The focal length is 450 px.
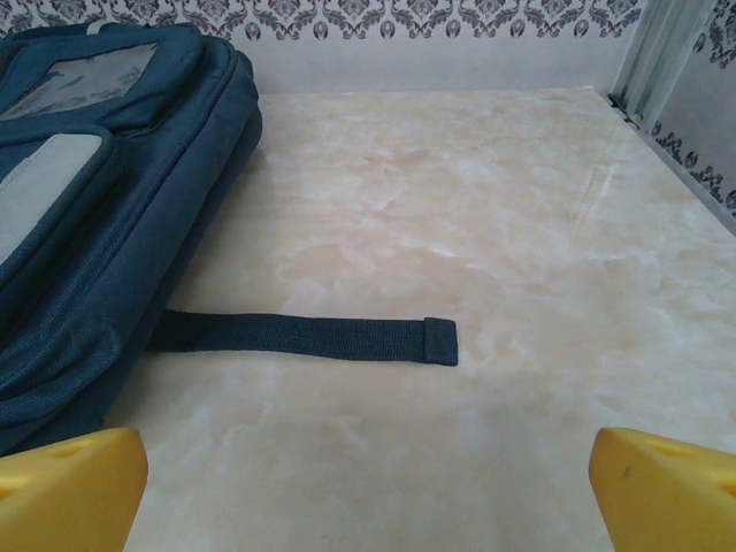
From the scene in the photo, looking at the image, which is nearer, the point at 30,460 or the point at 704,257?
the point at 30,460

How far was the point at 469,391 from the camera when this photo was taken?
200mm

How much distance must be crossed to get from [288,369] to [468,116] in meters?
0.280

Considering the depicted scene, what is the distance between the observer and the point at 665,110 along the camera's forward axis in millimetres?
428

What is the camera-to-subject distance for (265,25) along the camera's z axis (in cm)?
39.3

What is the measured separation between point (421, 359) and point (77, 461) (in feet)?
0.508

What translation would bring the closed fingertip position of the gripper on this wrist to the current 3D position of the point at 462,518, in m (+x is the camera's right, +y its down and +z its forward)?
(0.034, 0.051, 0.070)

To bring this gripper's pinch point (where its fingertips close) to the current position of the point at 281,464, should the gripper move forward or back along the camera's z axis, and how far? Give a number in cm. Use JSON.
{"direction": "forward", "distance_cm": 8.3}

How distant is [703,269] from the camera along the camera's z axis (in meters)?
0.256

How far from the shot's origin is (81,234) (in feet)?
0.557

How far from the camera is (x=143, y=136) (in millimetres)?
221

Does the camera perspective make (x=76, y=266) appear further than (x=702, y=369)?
No

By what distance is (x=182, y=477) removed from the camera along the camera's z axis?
17.2 centimetres

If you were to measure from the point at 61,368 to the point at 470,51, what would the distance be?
415 millimetres

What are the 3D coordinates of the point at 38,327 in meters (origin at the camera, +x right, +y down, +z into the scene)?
(-0.108, 0.015, 0.147)

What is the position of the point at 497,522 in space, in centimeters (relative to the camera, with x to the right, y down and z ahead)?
(4.7, 8.7, 16.2)

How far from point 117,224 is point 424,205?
181mm

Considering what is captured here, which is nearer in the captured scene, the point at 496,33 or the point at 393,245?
the point at 393,245

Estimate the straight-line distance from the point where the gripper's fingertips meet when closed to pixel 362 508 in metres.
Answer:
0.087

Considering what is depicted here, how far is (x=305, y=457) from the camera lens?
0.584 feet

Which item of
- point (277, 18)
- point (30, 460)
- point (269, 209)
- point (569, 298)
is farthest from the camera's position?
point (277, 18)

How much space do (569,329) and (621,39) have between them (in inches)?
13.74

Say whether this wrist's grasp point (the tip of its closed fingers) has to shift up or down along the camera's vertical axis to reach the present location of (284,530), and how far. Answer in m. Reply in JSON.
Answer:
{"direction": "down", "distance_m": 0.053}

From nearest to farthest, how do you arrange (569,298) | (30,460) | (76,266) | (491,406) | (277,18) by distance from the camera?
(30,460), (76,266), (491,406), (569,298), (277,18)

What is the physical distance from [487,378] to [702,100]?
0.362m

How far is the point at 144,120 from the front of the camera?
220 millimetres

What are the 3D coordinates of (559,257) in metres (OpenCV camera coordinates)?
(0.111, -0.014, 0.262)
